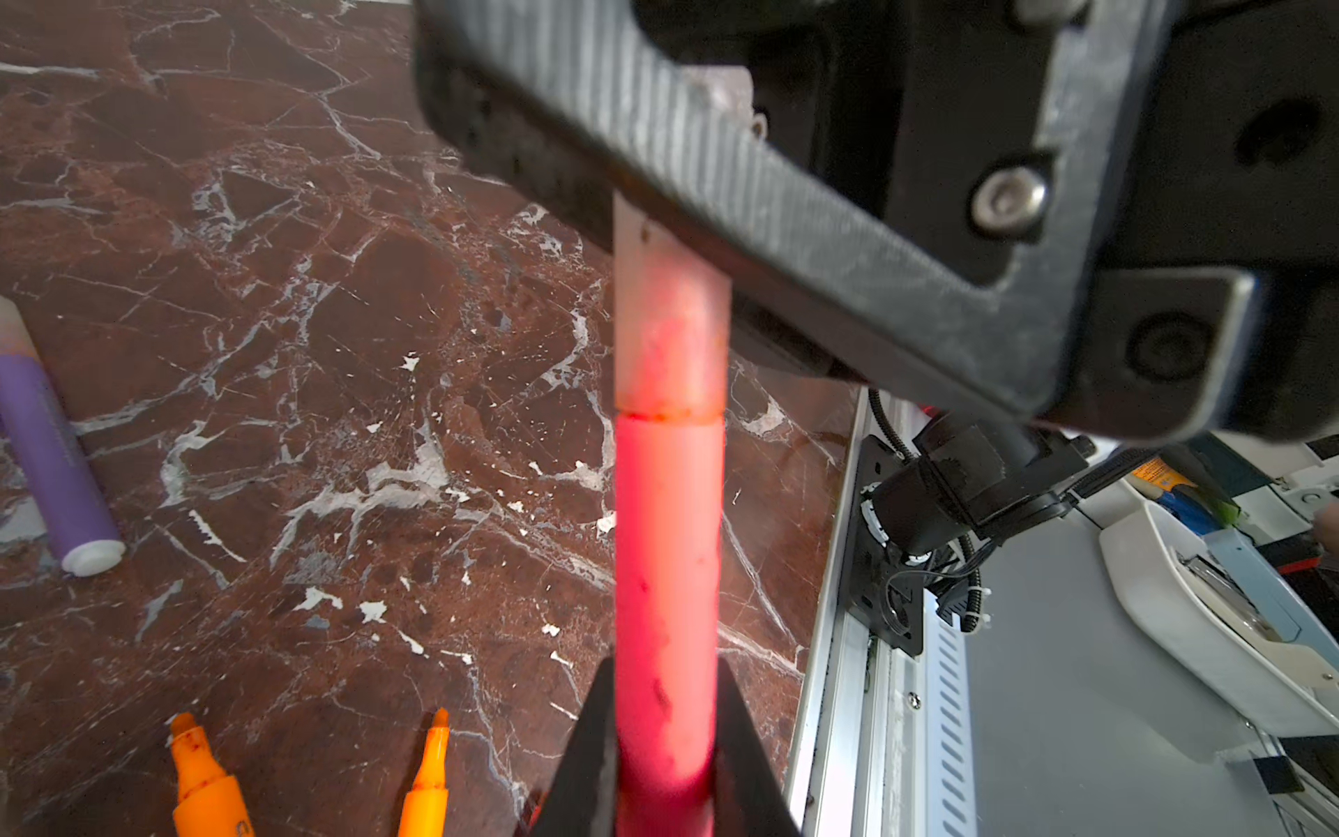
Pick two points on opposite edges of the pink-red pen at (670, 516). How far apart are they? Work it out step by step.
Actual size ≈ 1.4 cm
Edges: (616, 516), (722, 516)
Apparent size = 722 - 616 = 106 px
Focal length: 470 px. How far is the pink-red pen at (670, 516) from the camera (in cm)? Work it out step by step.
Distance = focal length * actual size / apparent size = 470 * 1.4 / 106 = 6.2 cm
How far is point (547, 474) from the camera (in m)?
0.295
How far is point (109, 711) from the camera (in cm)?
16.2
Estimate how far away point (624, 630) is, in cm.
6.3
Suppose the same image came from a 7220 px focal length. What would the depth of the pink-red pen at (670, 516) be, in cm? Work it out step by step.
Distance = focal length * actual size / apparent size = 7220 * 1.4 / 106 = 95.4 cm
